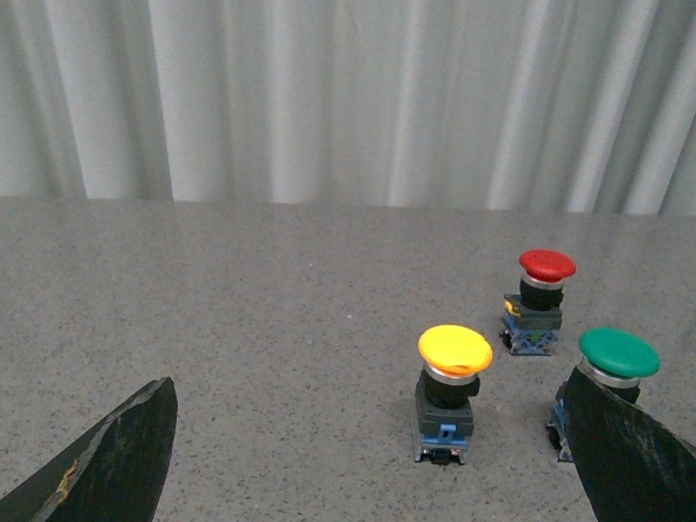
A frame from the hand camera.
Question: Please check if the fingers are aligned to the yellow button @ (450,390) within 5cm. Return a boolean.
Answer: false

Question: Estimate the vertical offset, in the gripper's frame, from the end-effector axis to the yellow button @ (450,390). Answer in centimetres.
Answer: You'd move 10.1cm down.

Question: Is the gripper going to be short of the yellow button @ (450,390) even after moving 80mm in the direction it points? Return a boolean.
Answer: true

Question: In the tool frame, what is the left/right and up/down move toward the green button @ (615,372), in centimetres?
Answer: It's 14.2cm to the right and 8.6cm down in the gripper's frame.

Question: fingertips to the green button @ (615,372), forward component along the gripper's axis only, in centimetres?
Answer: Around 10.7cm to go.

